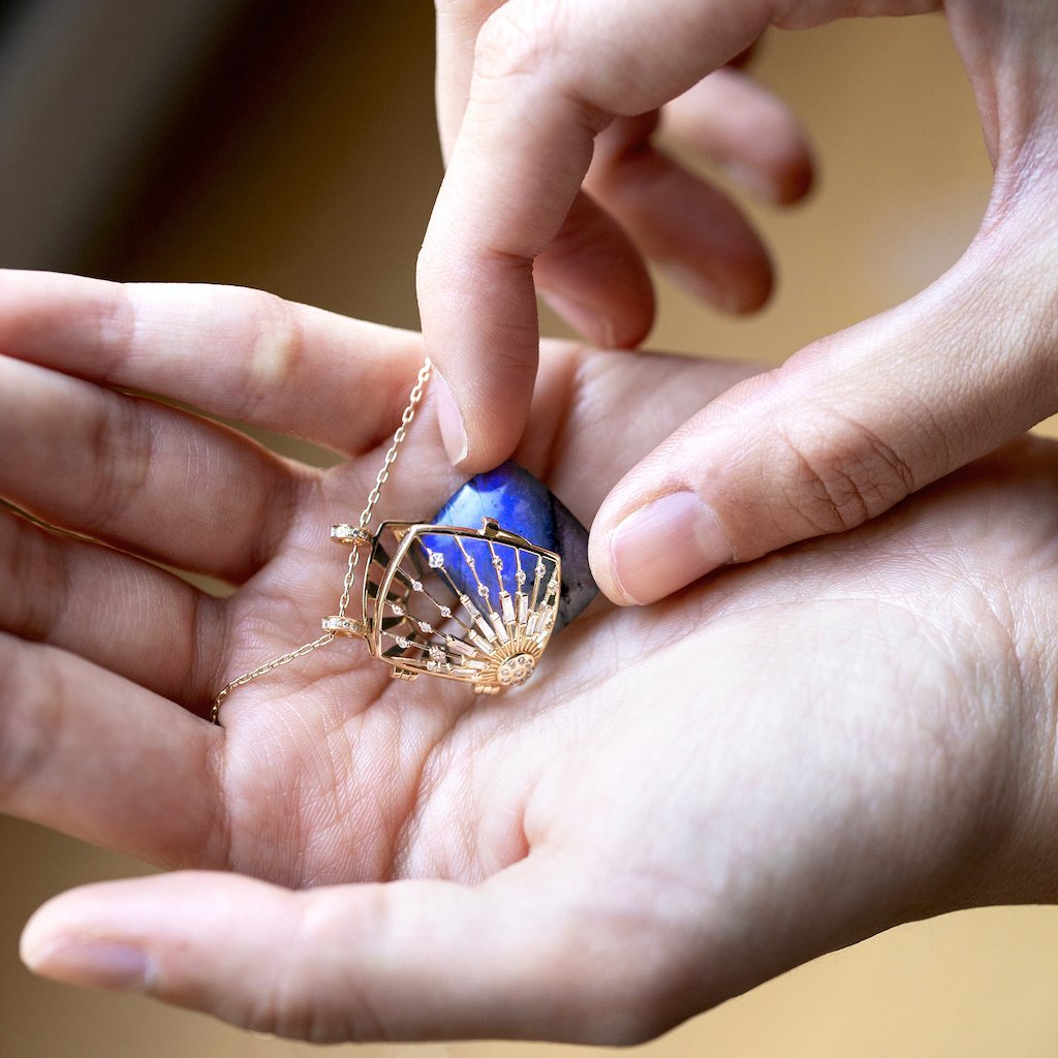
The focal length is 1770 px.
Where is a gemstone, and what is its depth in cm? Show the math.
Pixel: (526, 522)
Edge pixels: (463, 488), (598, 589)
Apparent span = √((598 − 463)² + (589 − 488)²) = 169 px
Physical span ≈ 2.2 cm
Distance = focal length × physical span / apparent span = 1770 × 2.2 / 169 = 23.0 cm
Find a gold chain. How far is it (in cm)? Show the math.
Pixel: (352, 554)
Edge pixels: (219, 721), (432, 366)
Apparent span = √((432 − 219)² + (721 − 366)²) = 414 px
Physical span ≈ 5.6 cm
Distance = focal length × physical span / apparent span = 1770 × 5.6 / 414 = 23.9 cm
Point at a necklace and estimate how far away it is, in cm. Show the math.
Pixel: (458, 580)
Edge pixels: (214, 701), (582, 529)
Apparent span = √((582 − 214)² + (701 − 529)²) = 406 px
Physical span ≈ 5.3 cm
Distance = focal length × physical span / apparent span = 1770 × 5.3 / 406 = 23.1 cm
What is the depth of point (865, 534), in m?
0.23
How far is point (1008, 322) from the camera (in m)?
0.20
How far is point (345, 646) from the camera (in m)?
0.23
